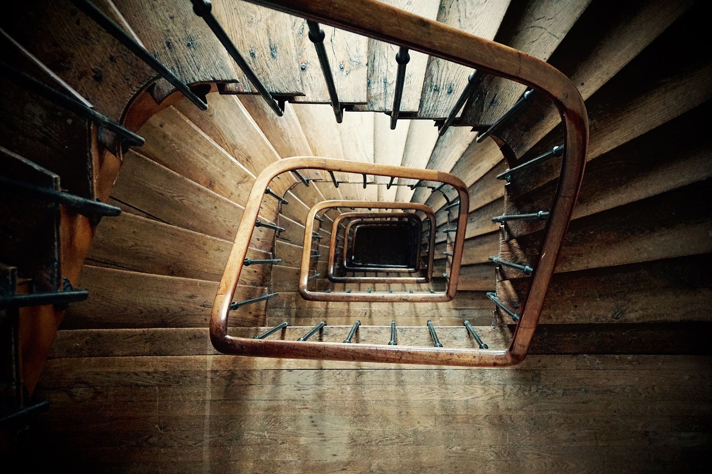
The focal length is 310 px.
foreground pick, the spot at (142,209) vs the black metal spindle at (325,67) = the black metal spindle at (325,67)
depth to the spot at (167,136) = 4.7 feet
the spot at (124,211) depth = 4.4 feet
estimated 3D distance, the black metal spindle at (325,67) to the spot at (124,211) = 3.5 feet
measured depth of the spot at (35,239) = 2.8 feet
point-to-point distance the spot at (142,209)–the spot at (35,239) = 1.8 feet
